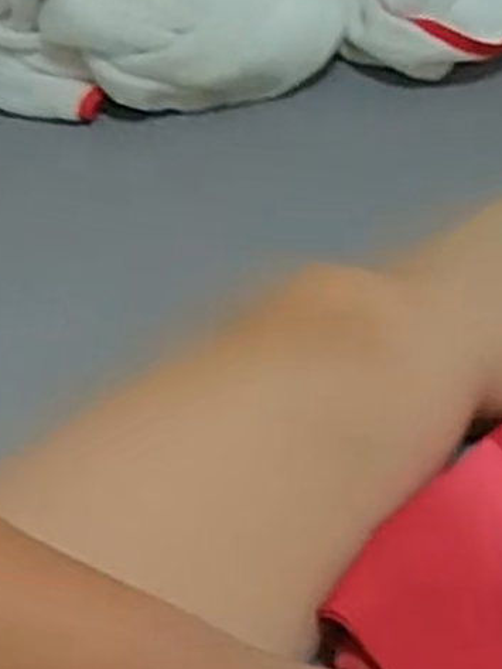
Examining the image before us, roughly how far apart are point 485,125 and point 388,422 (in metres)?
0.381

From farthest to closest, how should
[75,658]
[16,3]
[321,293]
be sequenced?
[16,3] → [321,293] → [75,658]

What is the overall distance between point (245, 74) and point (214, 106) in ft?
0.119

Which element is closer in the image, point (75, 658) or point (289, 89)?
point (75, 658)

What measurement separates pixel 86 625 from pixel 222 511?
0.701ft

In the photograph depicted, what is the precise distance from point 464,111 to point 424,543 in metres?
0.465

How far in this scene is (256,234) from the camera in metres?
0.893

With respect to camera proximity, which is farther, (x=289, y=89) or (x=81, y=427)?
(x=289, y=89)

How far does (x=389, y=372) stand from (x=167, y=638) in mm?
251

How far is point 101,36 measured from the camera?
0.791 metres

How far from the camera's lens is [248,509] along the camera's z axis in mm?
533

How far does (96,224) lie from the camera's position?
2.983ft

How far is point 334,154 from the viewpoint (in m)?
0.842

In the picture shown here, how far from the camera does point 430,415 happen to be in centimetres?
54.8

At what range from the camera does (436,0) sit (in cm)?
84.3

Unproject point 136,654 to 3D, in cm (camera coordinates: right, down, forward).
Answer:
(-3.5, 9.9, 32.1)

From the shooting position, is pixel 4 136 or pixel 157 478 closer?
pixel 157 478

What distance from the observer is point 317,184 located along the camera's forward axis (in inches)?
33.60

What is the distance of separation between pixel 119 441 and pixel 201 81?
0.373 metres

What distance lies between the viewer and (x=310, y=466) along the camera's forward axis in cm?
53.4

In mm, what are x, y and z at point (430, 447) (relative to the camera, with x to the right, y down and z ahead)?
(97, 61, 550)

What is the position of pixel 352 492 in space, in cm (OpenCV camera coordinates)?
(5.3, 8.3, 53.6)

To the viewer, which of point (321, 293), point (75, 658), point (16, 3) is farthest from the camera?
point (16, 3)
